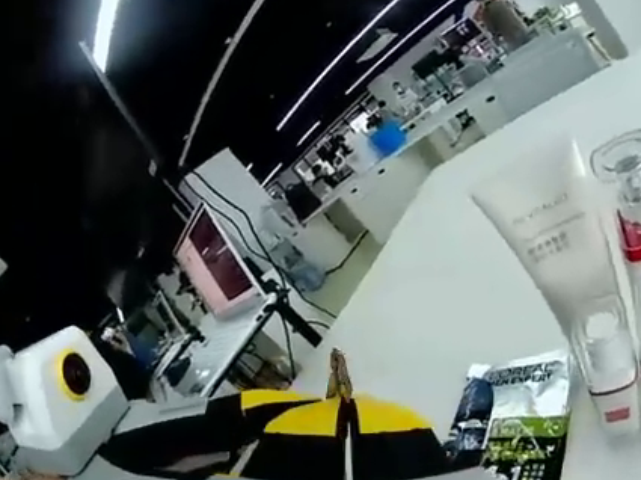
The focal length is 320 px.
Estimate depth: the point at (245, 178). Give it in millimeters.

4603mm

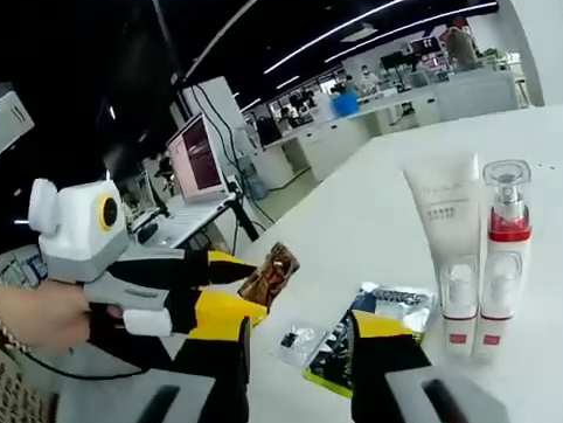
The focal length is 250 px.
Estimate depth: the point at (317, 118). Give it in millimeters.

2927mm

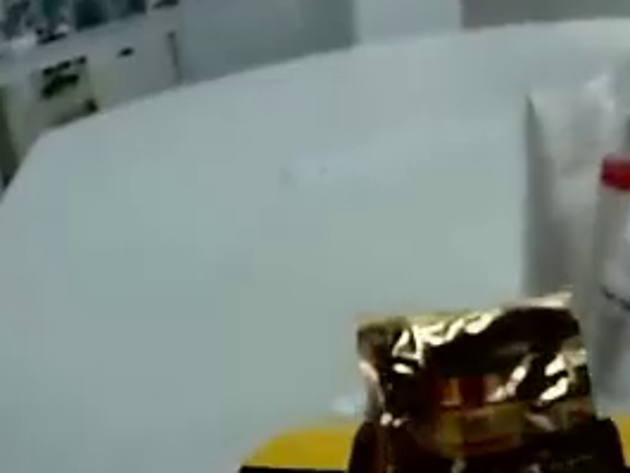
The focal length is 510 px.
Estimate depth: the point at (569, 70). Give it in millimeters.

800mm

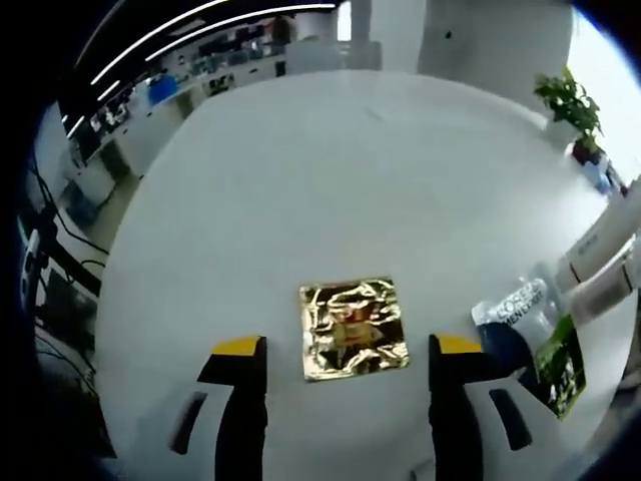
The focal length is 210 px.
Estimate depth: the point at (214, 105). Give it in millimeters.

444mm

